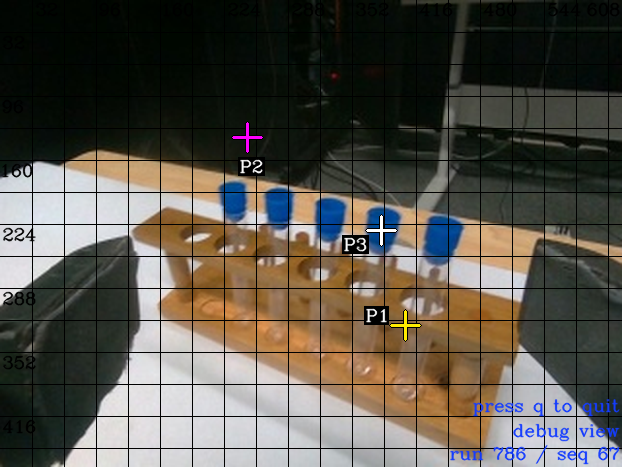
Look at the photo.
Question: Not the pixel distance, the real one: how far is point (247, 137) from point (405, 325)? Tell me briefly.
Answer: I get 1536mm.

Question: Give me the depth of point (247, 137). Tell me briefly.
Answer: Roughly 1653mm.

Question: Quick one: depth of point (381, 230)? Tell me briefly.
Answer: Its depth is about 203mm.

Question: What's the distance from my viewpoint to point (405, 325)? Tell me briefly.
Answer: The camera is 207mm from point (405, 325).

